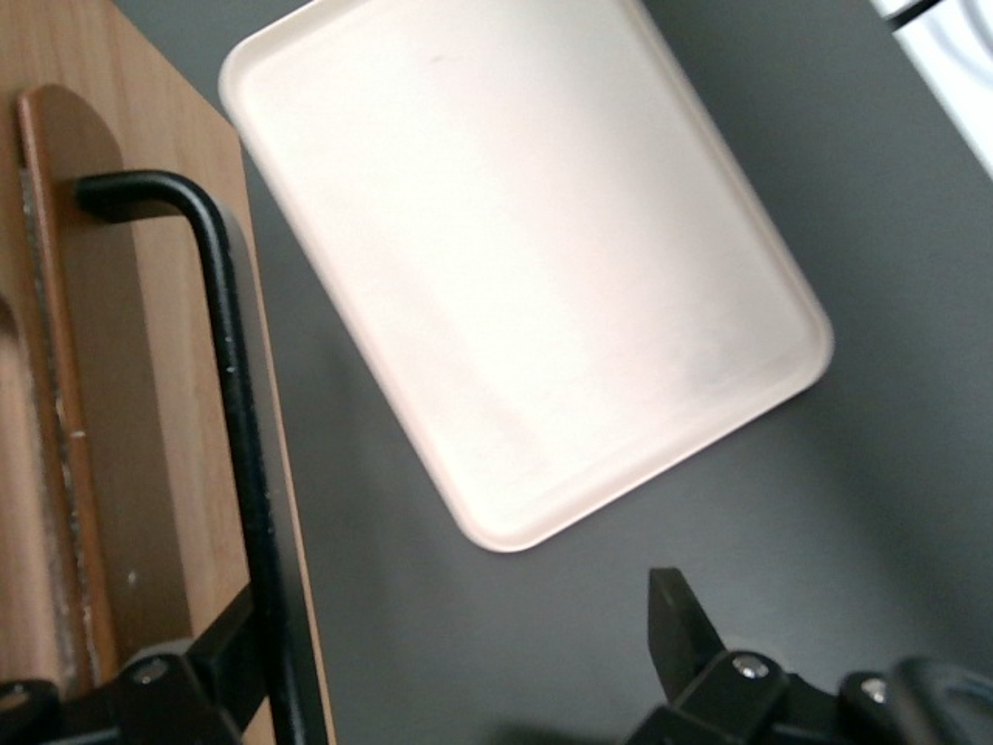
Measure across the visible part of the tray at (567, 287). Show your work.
Actual size ≈ 28.0 cm
Edge pixels: (344, 318), (704, 112)
Size in pixels = √((704 - 344)² + (318 - 112)²) = 415 px
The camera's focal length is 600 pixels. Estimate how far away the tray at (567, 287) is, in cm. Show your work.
Depth = focal length · actual size / size in pixels = 600 · 28.0 / 415 = 40.5 cm
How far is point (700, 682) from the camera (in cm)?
9.3
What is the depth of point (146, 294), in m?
0.16
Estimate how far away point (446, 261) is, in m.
0.40
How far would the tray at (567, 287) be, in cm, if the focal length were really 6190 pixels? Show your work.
Depth = focal length · actual size / size in pixels = 6190 · 28.0 / 415 = 417.6 cm
